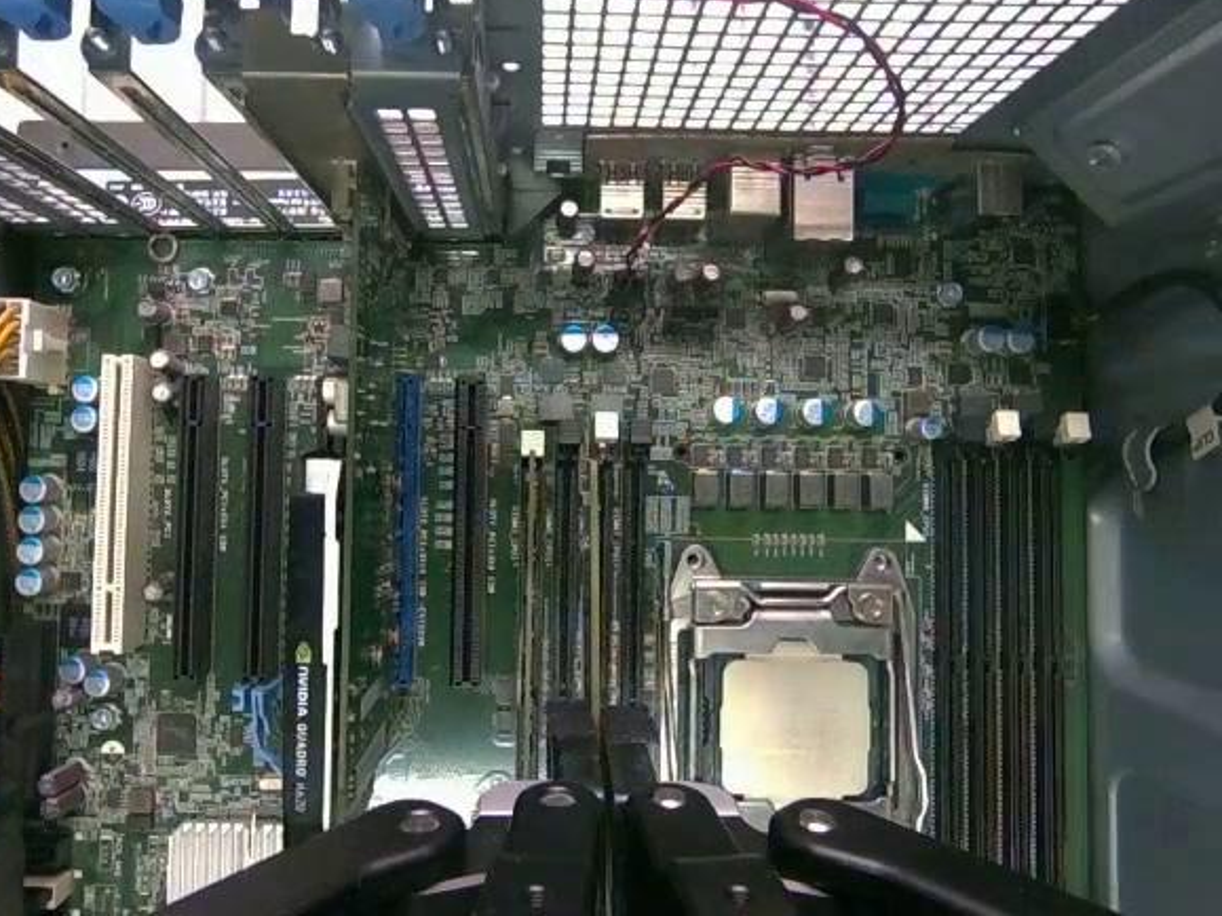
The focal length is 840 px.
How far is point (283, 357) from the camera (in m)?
0.254
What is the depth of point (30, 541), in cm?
24.2
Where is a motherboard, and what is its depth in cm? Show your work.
Location: (741, 482)
Endpoints: (35, 555), (1077, 527)
Size in the image = √((1077 - 35)² + (555 - 527)²) = 1042 px
Real size ≈ 31.1 cm
Distance = focal length · real size / size in the image = 840 · 31.1 / 1042 = 25.1 cm
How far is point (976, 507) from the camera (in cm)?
24.8
